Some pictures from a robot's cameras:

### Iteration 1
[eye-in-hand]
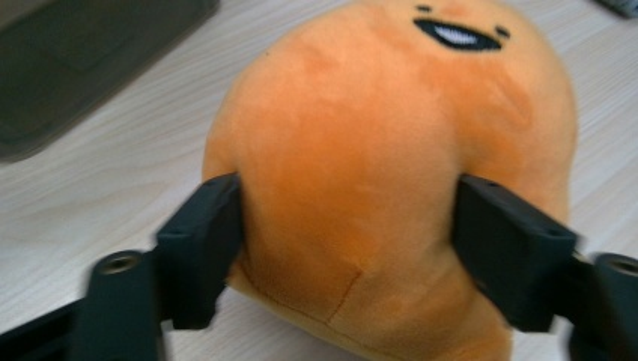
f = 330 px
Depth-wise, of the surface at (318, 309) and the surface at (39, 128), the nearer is the surface at (318, 309).
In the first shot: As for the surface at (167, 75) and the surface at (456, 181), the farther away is the surface at (167, 75).

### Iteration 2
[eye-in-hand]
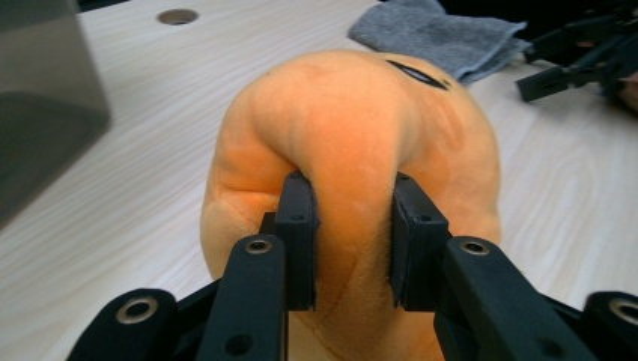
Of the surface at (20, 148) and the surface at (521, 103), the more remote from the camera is the surface at (521, 103).
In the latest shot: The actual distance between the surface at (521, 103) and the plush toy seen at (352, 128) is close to 0.32 m.
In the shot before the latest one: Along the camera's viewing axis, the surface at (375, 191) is 0.08 m out.
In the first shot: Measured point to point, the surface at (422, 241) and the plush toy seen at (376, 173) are 0.02 m apart.
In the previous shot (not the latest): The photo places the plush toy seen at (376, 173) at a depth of 0.08 m.
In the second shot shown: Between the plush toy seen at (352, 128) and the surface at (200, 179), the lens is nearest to the plush toy seen at (352, 128).
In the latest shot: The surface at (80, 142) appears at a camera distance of 0.24 m.
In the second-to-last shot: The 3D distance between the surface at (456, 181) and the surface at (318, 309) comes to 0.05 m.
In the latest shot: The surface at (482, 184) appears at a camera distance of 0.13 m.
